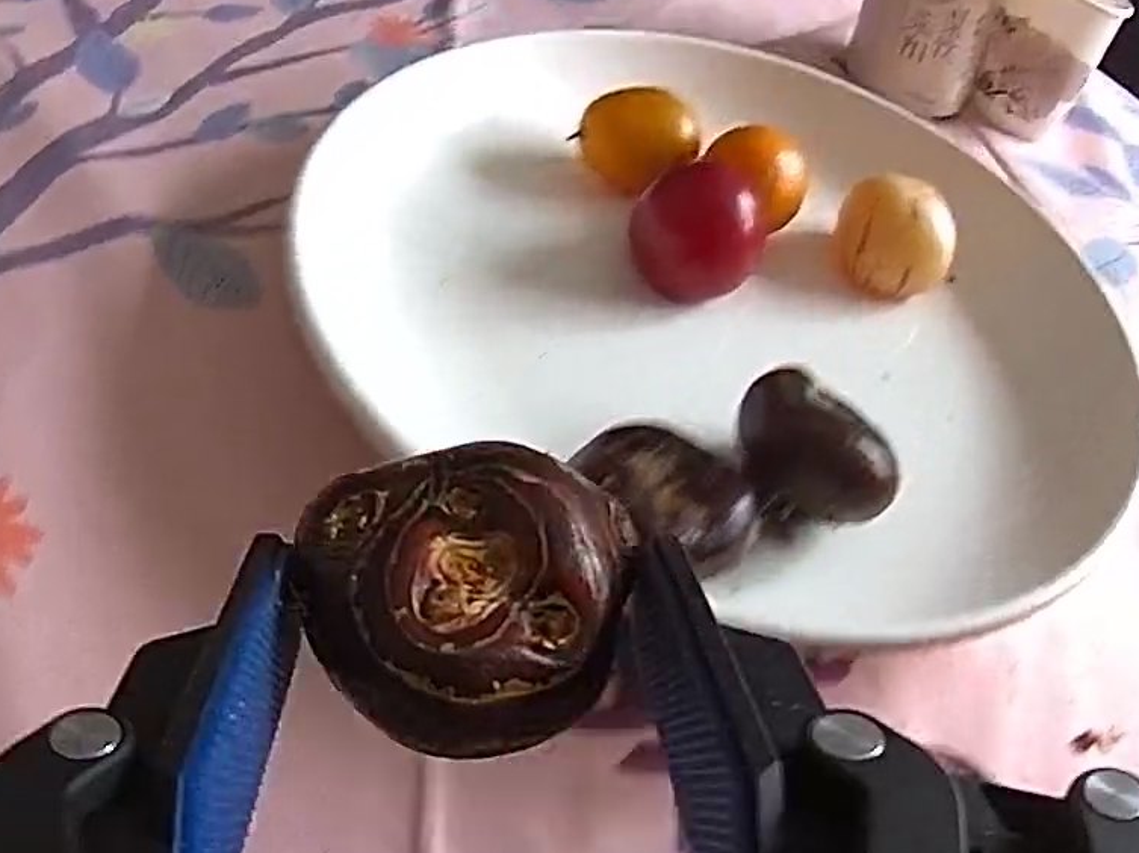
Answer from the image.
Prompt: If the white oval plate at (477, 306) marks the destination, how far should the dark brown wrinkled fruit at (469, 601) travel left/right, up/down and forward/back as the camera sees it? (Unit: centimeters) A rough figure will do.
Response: 0 cm to the right, 4 cm up and 15 cm forward

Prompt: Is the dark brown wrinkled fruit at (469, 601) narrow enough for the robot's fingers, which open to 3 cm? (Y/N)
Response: N

